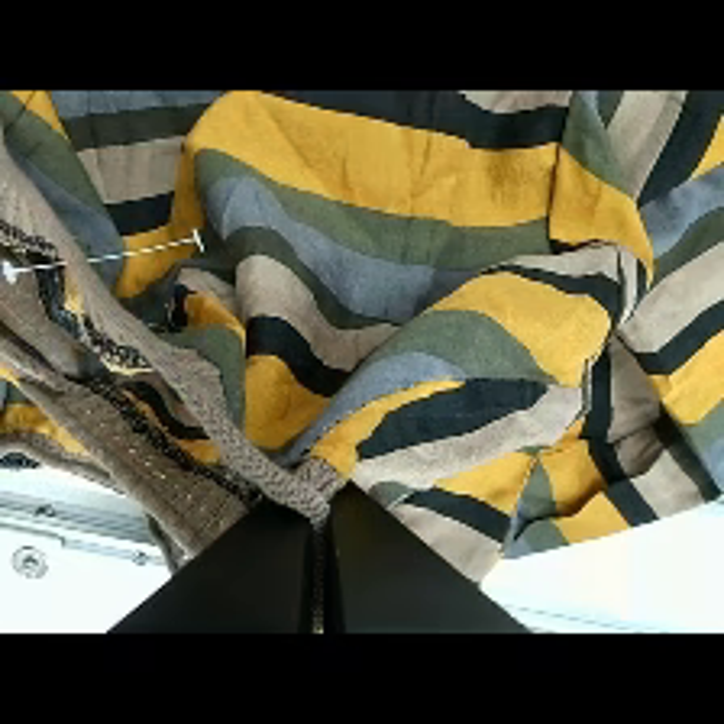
> Give the depth of the surface at (580, 240) relative to the camera.
30.1 cm or so.
> Which of the surface at (696, 328) and the surface at (602, 531) is the camera farther from?
The surface at (602, 531) is further away.
> Estimate the distance that separates the surface at (289, 224) and the surface at (567, 564).
It's about 23.6 cm.
